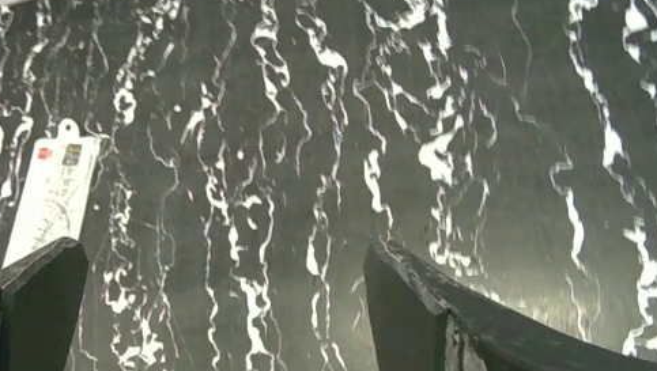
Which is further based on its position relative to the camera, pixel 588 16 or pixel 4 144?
pixel 4 144

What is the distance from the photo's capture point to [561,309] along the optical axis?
1.442ft

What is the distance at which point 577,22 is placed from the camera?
50.9cm

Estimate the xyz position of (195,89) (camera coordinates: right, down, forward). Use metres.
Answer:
(-0.134, -0.096, 0.577)

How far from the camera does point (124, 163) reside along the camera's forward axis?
1.859 feet

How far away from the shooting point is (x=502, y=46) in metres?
0.516

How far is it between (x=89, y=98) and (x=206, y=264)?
240 mm

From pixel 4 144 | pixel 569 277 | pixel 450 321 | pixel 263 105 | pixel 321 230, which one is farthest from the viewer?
pixel 4 144

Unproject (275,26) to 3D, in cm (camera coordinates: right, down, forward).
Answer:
(-5.4, -15.7, 57.9)

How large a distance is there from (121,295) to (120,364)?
6.1cm

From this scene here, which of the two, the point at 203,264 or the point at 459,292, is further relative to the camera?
the point at 203,264

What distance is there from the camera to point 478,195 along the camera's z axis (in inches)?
18.87

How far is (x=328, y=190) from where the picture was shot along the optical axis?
0.509m

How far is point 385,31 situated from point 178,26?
220 millimetres

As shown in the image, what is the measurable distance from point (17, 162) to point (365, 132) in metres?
0.377

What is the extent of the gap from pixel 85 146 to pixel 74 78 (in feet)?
0.303

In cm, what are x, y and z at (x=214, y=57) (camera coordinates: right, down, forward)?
(-11.6, -12.9, 58.4)

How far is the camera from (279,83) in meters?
0.556

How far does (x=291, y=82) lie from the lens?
0.553 meters

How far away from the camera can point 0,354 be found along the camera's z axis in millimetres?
92

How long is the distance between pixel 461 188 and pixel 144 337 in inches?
11.64

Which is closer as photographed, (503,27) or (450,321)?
(450,321)

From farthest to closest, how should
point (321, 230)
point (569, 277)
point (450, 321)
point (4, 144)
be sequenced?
point (4, 144) > point (321, 230) > point (569, 277) > point (450, 321)
